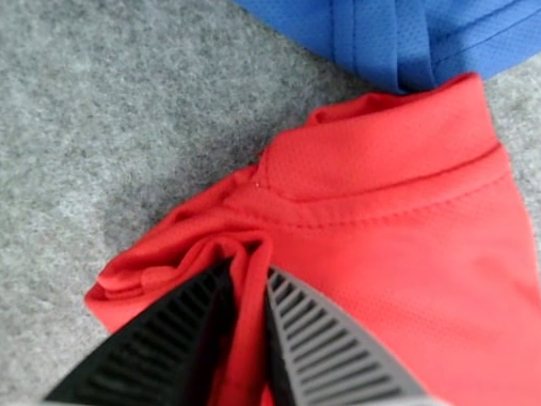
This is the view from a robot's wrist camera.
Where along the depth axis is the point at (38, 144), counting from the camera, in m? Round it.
Roughly 0.13 m from the viewpoint.
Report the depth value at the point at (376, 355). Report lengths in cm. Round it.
It's about 9 cm away.
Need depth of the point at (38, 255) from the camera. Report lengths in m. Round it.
Its depth is about 0.13 m.
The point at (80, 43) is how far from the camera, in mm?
124 mm or so.
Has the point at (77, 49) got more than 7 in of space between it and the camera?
no
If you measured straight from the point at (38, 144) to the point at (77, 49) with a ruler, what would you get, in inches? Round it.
I'd say 1 in.
